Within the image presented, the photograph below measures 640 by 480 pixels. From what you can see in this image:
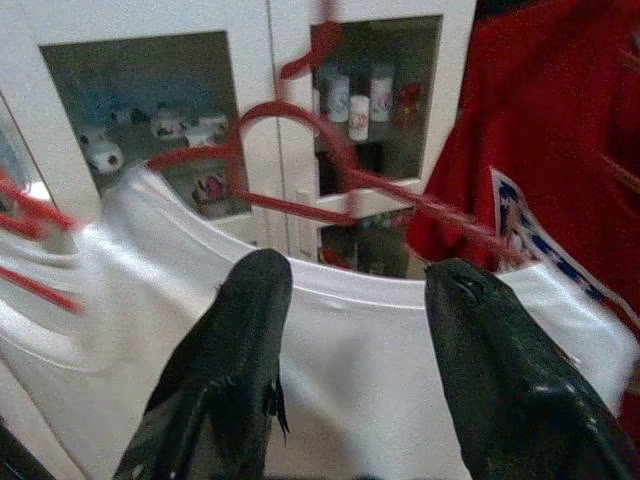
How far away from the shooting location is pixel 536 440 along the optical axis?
0.061m

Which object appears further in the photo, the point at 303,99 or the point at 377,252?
the point at 377,252

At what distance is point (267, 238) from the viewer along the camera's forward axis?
838 millimetres

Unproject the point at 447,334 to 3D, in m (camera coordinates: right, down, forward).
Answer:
(0.026, 0.020, 0.086)

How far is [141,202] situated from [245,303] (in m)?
0.196

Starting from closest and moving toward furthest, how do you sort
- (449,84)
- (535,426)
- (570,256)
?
1. (535,426)
2. (570,256)
3. (449,84)

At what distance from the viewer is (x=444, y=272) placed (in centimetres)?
9.1

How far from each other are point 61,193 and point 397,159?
658 millimetres

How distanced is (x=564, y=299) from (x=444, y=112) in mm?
722

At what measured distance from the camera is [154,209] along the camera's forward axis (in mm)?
243

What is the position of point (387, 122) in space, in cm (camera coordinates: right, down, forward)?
(13.8, -25.7, 89.2)

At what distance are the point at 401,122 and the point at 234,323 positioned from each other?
86.5 cm

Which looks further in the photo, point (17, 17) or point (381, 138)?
point (381, 138)

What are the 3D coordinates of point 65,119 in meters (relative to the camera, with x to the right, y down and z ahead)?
(-0.378, -0.176, 0.589)

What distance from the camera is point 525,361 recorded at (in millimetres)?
63

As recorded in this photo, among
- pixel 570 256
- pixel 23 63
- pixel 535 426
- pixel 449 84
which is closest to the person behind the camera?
pixel 535 426

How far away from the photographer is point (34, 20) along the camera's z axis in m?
0.513

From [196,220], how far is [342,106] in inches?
26.74

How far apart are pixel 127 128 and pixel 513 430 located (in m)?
0.887

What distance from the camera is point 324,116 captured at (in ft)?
2.893

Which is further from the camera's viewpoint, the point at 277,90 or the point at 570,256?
the point at 277,90

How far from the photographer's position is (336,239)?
1025 millimetres

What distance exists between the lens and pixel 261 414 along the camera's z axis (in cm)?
7.2
